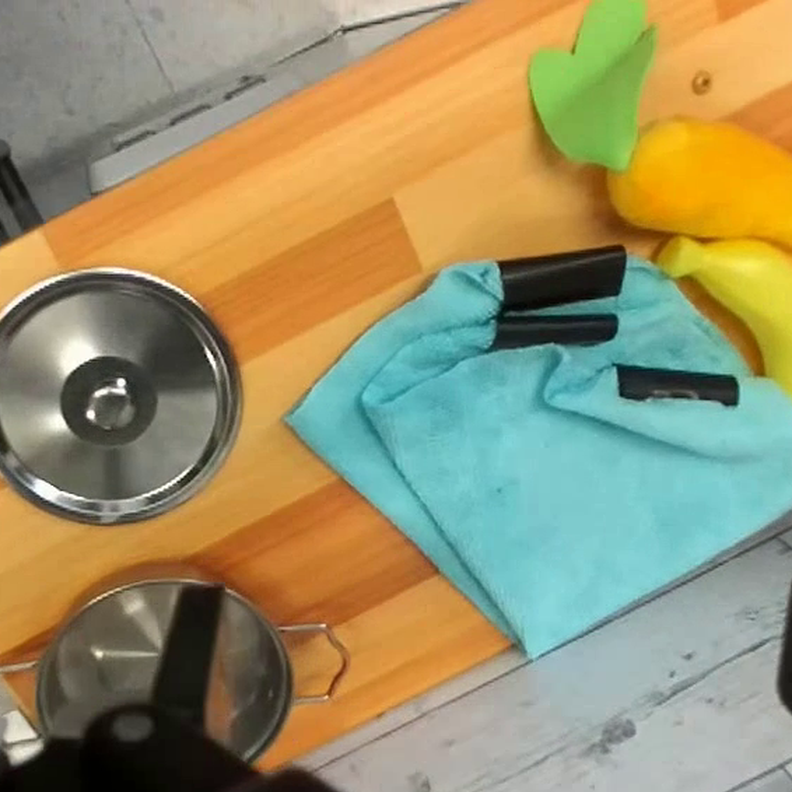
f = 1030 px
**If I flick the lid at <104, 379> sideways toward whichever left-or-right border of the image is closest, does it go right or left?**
Left.

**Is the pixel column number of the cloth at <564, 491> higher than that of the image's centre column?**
Yes.

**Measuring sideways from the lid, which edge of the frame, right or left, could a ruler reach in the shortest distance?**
Left.

